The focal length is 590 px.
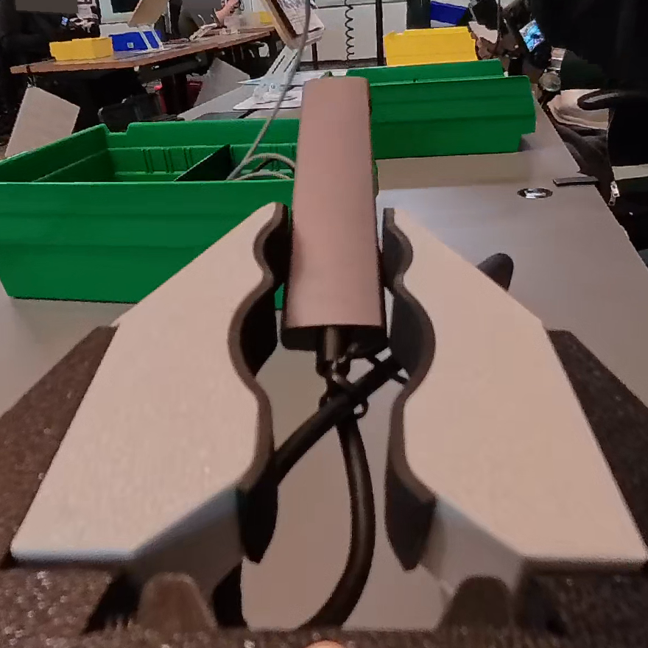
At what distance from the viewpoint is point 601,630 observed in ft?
0.197

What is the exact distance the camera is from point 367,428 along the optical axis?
1.045 feet

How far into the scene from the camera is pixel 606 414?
81mm

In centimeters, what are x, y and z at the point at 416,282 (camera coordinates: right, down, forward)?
(1.6, -0.8, 10.6)

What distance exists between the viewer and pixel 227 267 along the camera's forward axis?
110 mm

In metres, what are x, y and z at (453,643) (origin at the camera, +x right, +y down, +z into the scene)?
(0.011, 0.028, 0.055)

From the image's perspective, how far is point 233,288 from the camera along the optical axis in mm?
105

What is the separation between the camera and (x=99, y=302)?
1.559 feet

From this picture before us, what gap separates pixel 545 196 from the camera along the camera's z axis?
607mm

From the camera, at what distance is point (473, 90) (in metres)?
0.746

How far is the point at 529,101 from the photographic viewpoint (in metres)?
0.747
